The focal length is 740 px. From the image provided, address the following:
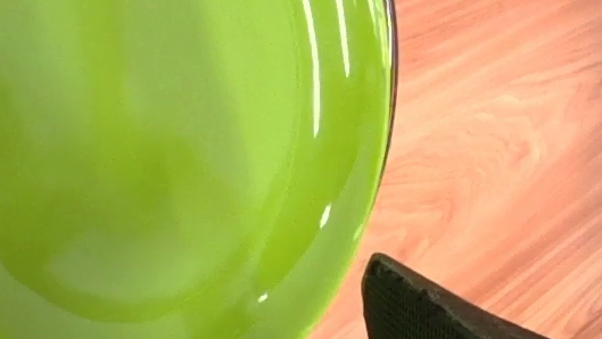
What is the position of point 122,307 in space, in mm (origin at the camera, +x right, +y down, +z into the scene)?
(-34, 27, 139)

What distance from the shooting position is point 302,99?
163 mm

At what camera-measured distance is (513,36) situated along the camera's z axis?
0.985 ft

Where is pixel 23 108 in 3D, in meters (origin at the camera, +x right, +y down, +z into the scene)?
(-0.048, -0.011, 0.122)

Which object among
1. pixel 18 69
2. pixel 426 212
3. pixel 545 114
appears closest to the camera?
pixel 18 69

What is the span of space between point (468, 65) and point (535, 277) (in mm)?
106

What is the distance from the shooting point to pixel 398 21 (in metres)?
0.255

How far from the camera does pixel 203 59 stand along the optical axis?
146 mm

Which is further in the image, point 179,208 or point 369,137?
point 369,137

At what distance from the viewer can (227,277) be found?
0.508ft

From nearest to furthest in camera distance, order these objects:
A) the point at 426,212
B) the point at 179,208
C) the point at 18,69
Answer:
the point at 18,69 < the point at 179,208 < the point at 426,212

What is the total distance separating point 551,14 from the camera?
0.316m

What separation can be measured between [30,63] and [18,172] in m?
0.019

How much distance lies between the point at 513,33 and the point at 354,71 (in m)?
0.151

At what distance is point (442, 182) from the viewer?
28.3 cm

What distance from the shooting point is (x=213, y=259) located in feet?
0.499

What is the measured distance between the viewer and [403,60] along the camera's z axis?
25.9 centimetres

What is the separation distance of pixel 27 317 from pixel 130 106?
0.043 meters

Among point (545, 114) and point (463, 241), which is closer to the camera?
point (463, 241)

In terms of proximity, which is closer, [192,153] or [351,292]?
[192,153]

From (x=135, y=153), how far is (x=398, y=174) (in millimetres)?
144

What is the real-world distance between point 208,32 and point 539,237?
8.99 inches

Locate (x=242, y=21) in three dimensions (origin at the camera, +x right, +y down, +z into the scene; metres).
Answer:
(-0.012, -0.030, 0.151)
